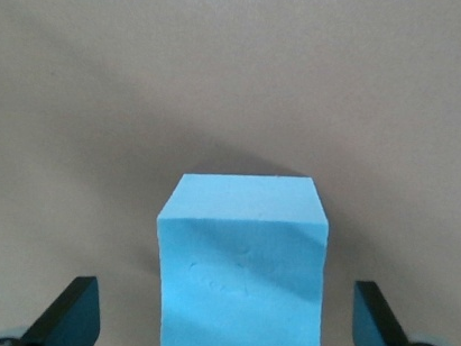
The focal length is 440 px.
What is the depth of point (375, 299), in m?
0.131
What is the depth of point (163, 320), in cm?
15.8
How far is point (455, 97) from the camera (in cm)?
20.3
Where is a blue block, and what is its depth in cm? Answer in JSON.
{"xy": [241, 239], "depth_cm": 15.5}
